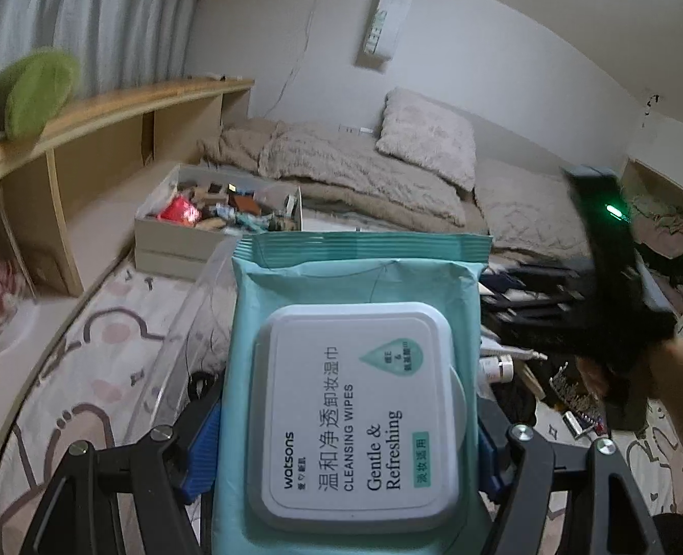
Now find how far the spot at pixel column 141, row 273 is from the spot at pixel column 137, row 414.
(A) 23 cm
(B) 45 cm
(C) 12 cm
(B) 45 cm
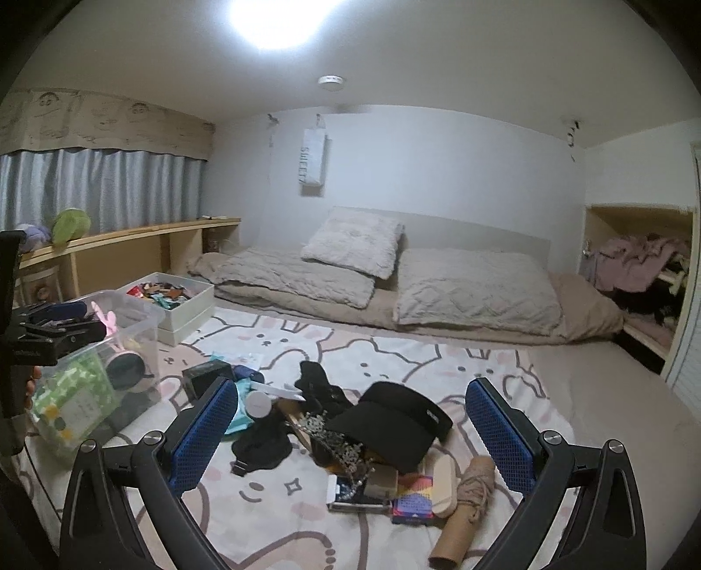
Now find how far the spot at pixel column 259, row 234 is from the spot at pixel column 481, row 426.
(A) 103 cm
(B) 155 cm
(B) 155 cm
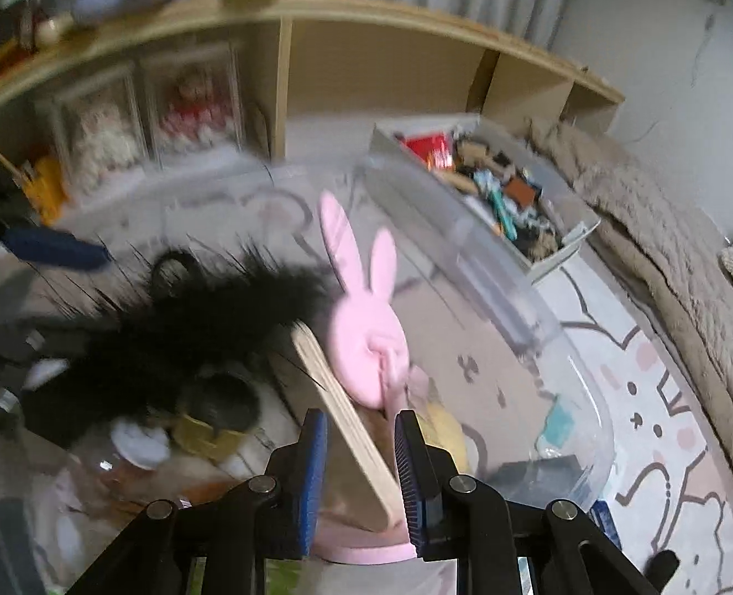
Now find how far the spot at pixel column 418, row 468 is from the spot at pixel column 508, row 452.
(A) 4 cm
(B) 31 cm
(C) 15 cm
(D) 7 cm
(B) 31 cm
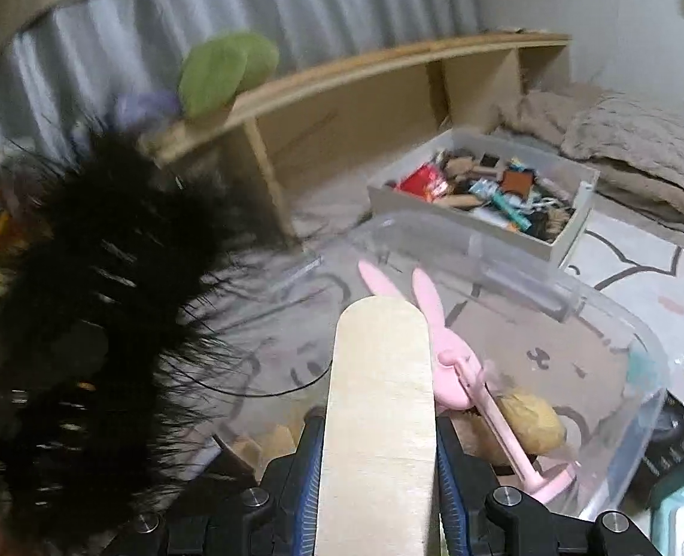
Now find how far the spot at pixel column 555, row 442 is from the spot at pixel column 605, row 348.
(A) 14 cm
(B) 8 cm
(B) 8 cm
